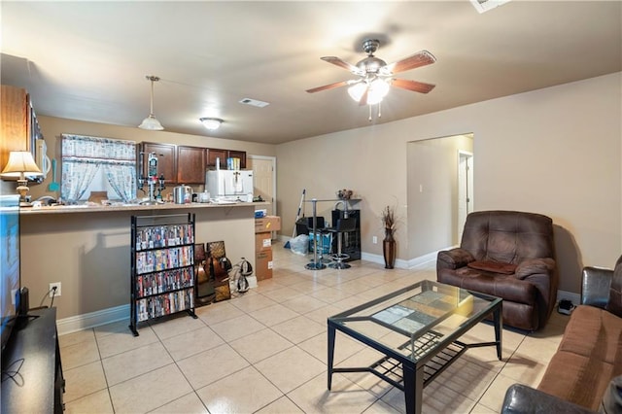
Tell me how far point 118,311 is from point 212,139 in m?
4.23

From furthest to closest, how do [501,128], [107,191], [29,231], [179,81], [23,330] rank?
[107,191], [501,128], [179,81], [29,231], [23,330]

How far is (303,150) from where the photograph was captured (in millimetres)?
6539

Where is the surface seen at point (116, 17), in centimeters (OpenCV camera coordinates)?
(-129, -126, 194)

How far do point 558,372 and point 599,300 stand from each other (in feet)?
3.94

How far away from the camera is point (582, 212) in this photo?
319 centimetres

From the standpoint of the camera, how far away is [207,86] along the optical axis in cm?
320

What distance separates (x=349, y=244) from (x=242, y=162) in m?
3.06

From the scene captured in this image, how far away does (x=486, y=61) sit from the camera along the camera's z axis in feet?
8.66

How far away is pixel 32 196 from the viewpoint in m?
4.46

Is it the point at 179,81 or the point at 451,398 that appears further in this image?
the point at 179,81

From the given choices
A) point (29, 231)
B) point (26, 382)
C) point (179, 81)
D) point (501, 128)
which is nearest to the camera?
point (26, 382)

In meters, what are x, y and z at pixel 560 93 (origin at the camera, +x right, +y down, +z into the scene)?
(2.79, -1.27, 3.27)

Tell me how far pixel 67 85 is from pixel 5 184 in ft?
4.02

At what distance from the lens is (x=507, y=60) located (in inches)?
103

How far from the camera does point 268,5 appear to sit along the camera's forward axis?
1.83 meters

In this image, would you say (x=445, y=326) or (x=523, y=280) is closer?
(x=445, y=326)

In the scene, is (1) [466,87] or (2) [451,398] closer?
(2) [451,398]

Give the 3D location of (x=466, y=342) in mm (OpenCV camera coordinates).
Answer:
(1263, 1105, 2385)

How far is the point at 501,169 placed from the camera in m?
3.76

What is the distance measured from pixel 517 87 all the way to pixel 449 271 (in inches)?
88.4

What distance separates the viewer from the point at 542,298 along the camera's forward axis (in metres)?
2.49

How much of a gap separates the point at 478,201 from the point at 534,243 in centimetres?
104
